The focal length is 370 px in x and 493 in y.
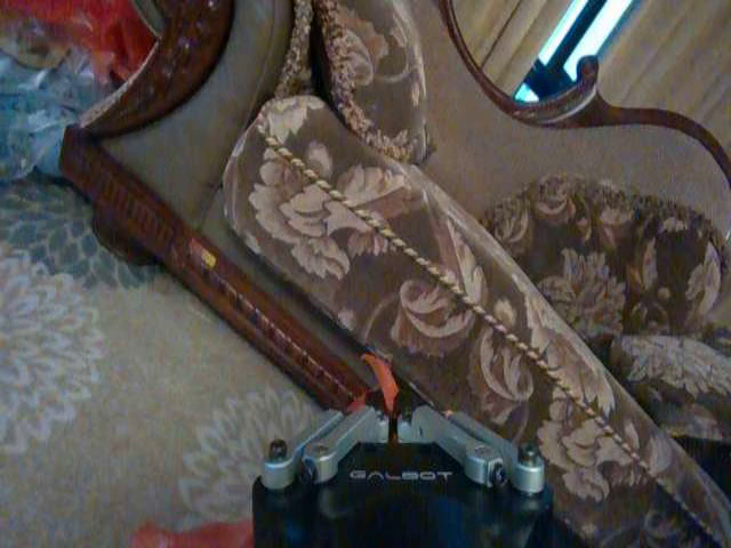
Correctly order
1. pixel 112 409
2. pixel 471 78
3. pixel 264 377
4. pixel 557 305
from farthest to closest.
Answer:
1. pixel 471 78
2. pixel 557 305
3. pixel 264 377
4. pixel 112 409

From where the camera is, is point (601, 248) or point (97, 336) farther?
point (601, 248)

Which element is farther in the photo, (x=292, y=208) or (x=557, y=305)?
(x=557, y=305)

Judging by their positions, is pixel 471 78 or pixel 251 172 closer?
pixel 251 172

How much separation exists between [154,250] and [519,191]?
1097 millimetres

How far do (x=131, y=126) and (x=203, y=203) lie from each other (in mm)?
161

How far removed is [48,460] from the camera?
522 mm

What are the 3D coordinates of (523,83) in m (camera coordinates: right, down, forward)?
(0.791, -0.753, 1.932)

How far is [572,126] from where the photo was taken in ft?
4.759

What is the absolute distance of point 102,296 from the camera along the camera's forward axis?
71.6 cm

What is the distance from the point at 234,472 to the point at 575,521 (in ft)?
2.148

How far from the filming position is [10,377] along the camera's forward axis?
0.552 m

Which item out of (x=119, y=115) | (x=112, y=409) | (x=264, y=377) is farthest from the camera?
(x=264, y=377)

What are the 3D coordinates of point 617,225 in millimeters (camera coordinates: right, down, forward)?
(822, -128, 1239)

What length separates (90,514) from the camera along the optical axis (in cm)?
51.5

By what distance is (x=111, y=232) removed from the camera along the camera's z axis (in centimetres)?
77.8

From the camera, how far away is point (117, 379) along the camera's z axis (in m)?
0.641

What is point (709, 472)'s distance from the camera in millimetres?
938

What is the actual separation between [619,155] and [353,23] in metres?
1.240

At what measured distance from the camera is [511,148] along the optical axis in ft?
4.631

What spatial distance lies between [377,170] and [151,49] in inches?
18.50

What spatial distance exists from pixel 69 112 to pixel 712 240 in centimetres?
187.3

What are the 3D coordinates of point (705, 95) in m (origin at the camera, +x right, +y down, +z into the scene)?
(1.637, -0.666, 1.822)
